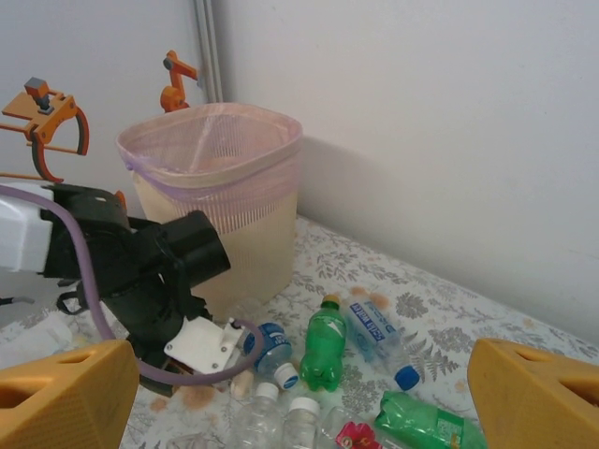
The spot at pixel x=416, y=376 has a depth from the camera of 51.2 centimetres.
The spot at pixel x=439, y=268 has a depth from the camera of 77.7 centimetres.
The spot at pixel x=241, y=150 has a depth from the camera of 70.7 centimetres.
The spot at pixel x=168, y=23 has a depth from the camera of 75.6 centimetres.
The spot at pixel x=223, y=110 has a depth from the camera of 67.5 centimetres.
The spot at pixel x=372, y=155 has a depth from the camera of 76.0 centimetres.
